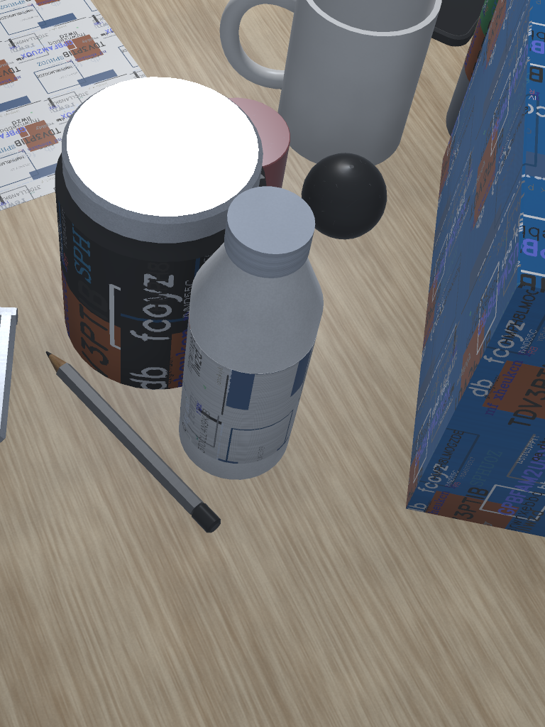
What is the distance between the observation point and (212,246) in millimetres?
413

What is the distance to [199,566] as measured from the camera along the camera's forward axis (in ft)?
1.47

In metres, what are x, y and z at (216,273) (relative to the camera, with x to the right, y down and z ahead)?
(-0.020, -0.032, 0.382)

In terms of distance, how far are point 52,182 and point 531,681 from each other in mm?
330

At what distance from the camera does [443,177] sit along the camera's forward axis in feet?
1.88

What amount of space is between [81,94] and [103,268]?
0.20 metres

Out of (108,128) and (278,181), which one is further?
(278,181)

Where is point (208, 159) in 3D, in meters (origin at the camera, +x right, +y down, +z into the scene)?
(-0.024, -0.078, 0.413)

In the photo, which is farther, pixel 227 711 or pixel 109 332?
pixel 109 332

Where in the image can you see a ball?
(345, 195)

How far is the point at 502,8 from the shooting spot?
489mm

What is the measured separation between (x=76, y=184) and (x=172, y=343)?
3.36 inches

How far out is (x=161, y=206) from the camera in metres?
0.40

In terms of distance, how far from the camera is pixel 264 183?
0.43 m

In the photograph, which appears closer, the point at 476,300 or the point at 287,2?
the point at 476,300

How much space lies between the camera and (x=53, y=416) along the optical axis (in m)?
0.48

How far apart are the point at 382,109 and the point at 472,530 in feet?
0.72

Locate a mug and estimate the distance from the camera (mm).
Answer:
[342, 71], 526 mm

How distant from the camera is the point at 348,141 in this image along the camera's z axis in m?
0.56
